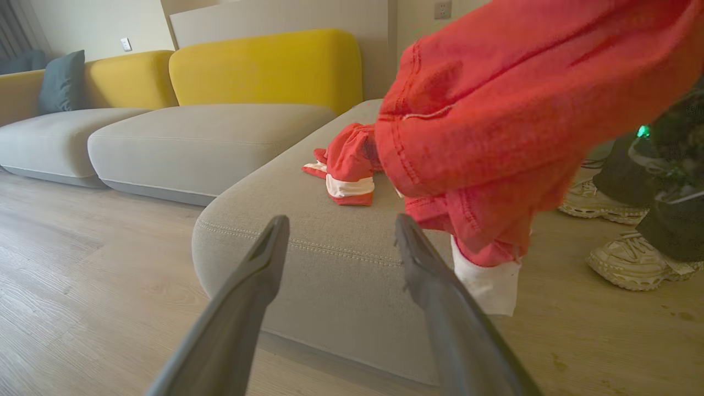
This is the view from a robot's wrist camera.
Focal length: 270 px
Q: Estimate the distance that separates the beige panel located at <274, 17> and the cream wall located at <82, 21>. Use m.
A: 1.91 m
Q: Distance, the yellow backrest located at <264, 66> to the blue-grey pillow located at <62, 79>, in m?
A: 1.63 m
Q: Estimate depth: the small white switch located at <127, 44>. Use m.
A: 2.05 m
Q: Please report the distance between the lens and the yellow backrest located at <264, 66>. Use m.
A: 1.38 m
Q: Depth reading at the cream wall located at <82, 21>, in m?
A: 2.11 m
